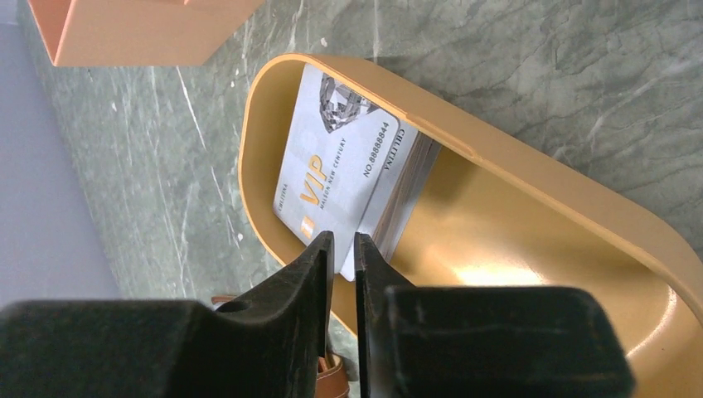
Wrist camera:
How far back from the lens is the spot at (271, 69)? 0.153 metres
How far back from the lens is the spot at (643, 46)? 0.105 metres
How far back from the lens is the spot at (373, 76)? 0.137 metres
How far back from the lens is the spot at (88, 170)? 0.573 metres
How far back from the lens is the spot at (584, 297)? 0.034 metres
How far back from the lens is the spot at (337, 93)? 0.145 metres
